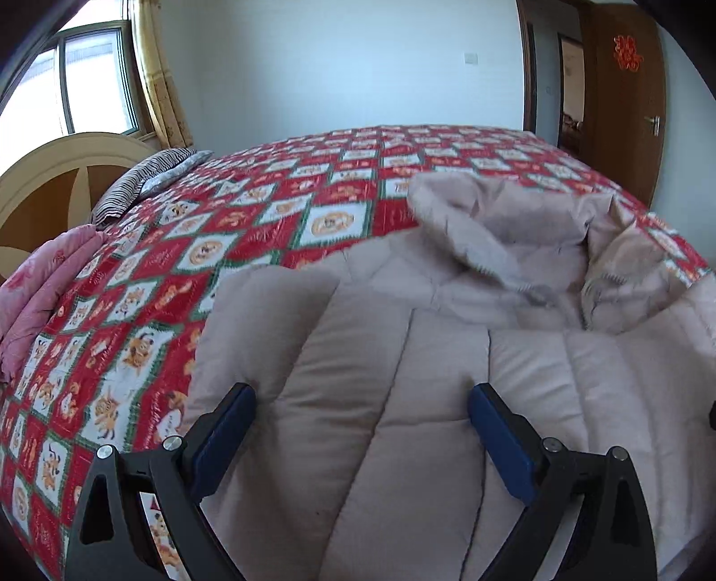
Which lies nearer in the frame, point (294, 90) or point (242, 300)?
point (242, 300)

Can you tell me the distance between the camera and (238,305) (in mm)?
137

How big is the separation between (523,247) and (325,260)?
0.606 ft

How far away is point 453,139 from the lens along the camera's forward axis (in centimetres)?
68.5

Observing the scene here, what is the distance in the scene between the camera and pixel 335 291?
15.0 centimetres

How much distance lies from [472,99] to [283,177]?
1.837m

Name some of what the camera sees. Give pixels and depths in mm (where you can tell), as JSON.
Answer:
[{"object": "striped pillow", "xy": [143, 179], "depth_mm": 791}, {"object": "brown door", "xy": [627, 98]}, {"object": "pink folded blanket", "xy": [40, 286]}, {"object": "headboard", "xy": [54, 179]}]

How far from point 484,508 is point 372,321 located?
0.322 ft

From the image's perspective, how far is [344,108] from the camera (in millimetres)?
1600

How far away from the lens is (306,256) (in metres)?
0.283

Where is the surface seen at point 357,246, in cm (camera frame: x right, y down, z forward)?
(-0.3, -5.2, 23.1)

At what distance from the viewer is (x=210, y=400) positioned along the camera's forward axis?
103mm

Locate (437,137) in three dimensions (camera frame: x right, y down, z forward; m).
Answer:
(0.237, -0.527, 0.712)

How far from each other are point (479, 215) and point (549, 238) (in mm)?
79

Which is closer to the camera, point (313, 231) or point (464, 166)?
point (313, 231)

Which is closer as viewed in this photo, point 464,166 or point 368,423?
point 368,423

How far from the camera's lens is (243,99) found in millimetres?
1494

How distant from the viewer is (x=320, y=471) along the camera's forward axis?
0.088m
